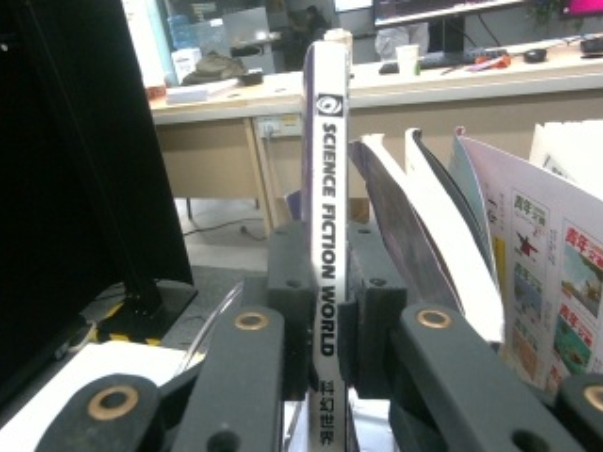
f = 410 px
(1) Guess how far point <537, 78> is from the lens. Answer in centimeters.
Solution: about 118.8 centimetres
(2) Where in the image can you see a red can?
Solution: no red can in this image
